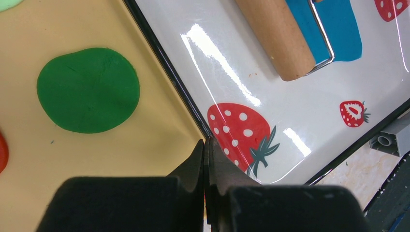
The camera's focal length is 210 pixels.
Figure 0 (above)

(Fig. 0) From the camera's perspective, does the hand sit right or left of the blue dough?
left
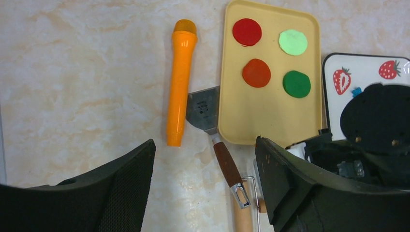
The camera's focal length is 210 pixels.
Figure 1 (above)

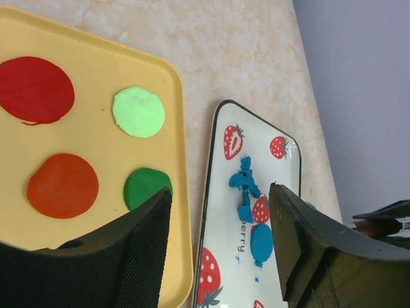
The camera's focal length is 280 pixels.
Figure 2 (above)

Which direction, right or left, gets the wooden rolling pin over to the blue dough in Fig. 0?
right
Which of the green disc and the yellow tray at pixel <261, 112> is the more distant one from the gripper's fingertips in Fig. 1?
the green disc
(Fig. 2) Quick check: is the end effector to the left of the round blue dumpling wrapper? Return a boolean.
true
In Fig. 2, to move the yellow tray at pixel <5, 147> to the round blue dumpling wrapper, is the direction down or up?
down
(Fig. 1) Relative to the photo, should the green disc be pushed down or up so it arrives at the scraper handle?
down
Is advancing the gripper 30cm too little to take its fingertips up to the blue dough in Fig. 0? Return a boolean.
false
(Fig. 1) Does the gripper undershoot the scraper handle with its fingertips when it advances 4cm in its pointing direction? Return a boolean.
true
